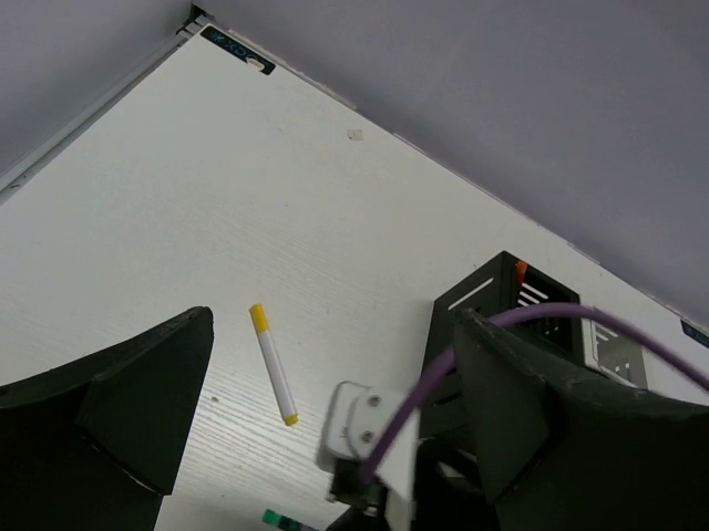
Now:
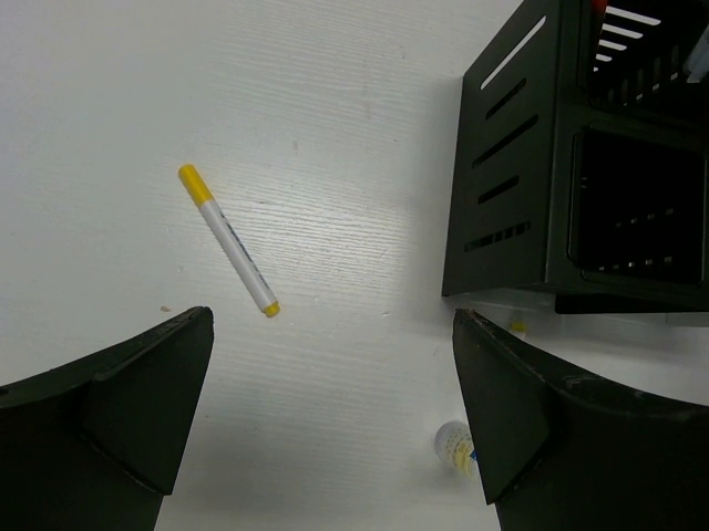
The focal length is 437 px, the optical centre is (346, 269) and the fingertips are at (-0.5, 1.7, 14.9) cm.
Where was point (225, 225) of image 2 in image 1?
[273, 350]
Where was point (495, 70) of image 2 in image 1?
[459, 300]
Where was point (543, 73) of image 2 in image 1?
[492, 305]
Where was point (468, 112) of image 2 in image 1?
[437, 322]
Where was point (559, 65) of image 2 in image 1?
[501, 302]
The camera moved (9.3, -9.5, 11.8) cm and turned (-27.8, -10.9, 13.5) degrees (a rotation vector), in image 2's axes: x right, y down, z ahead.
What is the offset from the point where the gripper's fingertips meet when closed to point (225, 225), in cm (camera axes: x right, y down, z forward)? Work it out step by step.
Same point in image 1: (273, 350)
Lens distortion: small
Corrected for the turn = (273, 350) rotated by (27.8, 10.9, -13.5) degrees = (352, 140)
Shift in x = 352 - 225 = 127 px
Pixels from centre = 352 - 346 = 6 px
Depth = (focal length * move right - pixels from centre * move ahead) / shift = (437 * 9.3 - 6 * 11.8) / 127 = (4064.1 - 70.8) / 127 = 3993.3 / 127 = 31.4 cm
Right of the camera = (x - centre x) * depth / focal length = (225 - 346) * 31.4 / 437 = -8.7 cm
Down from the camera = (y - centre y) * depth / focal length = (225 - 269) * 31.4 / 437 = -3.2 cm
Offset = (right, down, depth) - fingertips = (-8.7, -3.2, 31.4) - (-0.5, 1.7, 14.9) = (-8.2, -4.9, 16.5) cm
Would closing now pinch that exact spot? no
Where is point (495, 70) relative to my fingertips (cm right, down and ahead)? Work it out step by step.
Same point in image 1: (459, 300)
Lens distortion: small
Corrected for the turn = (459, 300) rotated by (27.8, 10.9, -13.5) degrees = (550, 26)
Shift in x = 550 - 495 = 55 px
Pixels from centre = 550 - 346 = 204 px
Depth = (focal length * move right - pixels from centre * move ahead) / shift = (437 * 9.3 - 204 * 11.8) / 55 = (4064.1 - 2407.2) / 55 = 1656.9 / 55 = 30.1 cm
Right of the camera ~ 10.4 cm
Down from the camera ~ -13.9 cm
Offset = (right, down, depth) - fingertips = (10.4, -13.9, 30.1) - (-0.5, 1.7, 14.9) = (10.9, -15.6, 15.2) cm
Would closing now pinch that exact spot? no
